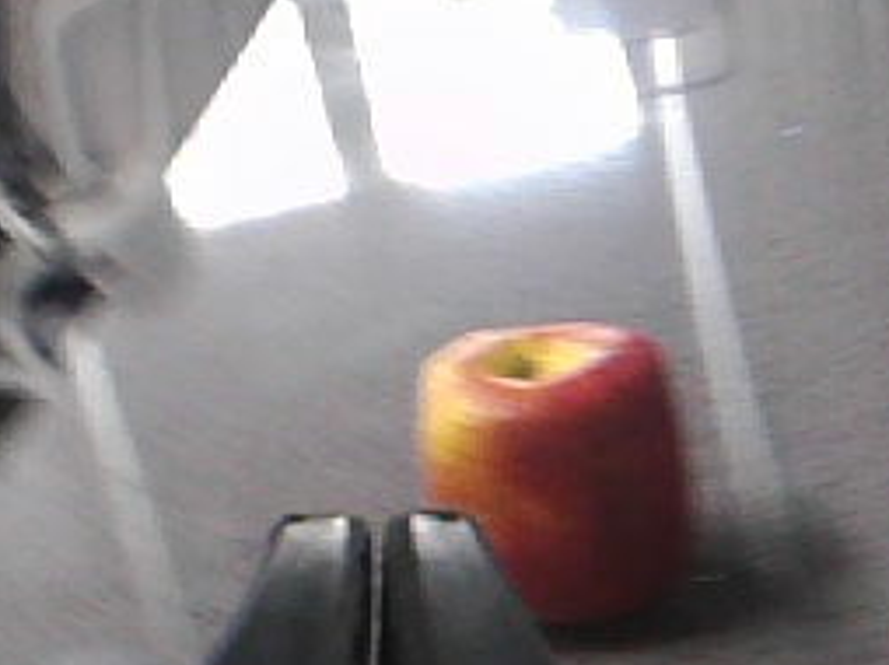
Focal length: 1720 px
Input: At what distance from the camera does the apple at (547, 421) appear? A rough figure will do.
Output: 16 in
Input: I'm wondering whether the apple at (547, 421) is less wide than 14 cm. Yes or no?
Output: yes
